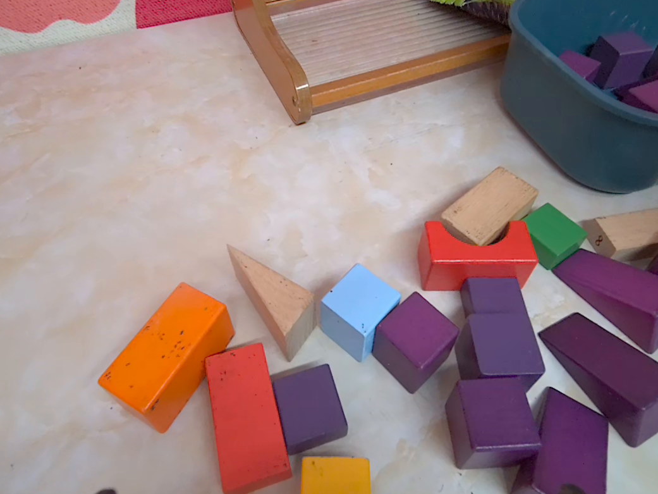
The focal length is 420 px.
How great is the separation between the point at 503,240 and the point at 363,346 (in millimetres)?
97

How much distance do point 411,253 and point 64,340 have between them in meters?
0.205

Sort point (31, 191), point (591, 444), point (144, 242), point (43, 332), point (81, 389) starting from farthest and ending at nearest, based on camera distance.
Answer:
point (31, 191) > point (144, 242) > point (43, 332) > point (81, 389) > point (591, 444)

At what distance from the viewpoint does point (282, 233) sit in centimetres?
27.8

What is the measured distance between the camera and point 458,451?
187mm

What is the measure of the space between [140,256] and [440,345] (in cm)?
18.8

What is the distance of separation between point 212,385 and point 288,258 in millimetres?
91

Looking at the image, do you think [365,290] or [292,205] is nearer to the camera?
[365,290]

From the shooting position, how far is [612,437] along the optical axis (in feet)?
0.652

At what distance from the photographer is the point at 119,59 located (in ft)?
1.334

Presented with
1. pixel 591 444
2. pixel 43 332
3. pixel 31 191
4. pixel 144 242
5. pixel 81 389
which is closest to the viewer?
pixel 591 444

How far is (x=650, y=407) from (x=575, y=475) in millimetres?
49

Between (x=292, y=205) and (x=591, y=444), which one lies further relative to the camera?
(x=292, y=205)

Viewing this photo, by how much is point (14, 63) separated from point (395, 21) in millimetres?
366

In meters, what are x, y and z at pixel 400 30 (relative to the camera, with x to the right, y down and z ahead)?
(0.071, -0.201, 0.431)

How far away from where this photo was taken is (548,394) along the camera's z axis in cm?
20.4

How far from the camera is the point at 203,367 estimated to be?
0.212 metres

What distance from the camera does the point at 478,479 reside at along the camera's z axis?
0.188 meters

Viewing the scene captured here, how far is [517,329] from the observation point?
20.1 centimetres

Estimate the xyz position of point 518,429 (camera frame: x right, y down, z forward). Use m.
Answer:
(0.078, 0.071, 0.173)

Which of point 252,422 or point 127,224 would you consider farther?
point 127,224

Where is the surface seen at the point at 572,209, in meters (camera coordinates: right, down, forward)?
(0.164, -0.023, 0.287)

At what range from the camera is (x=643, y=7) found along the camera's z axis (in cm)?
35.2
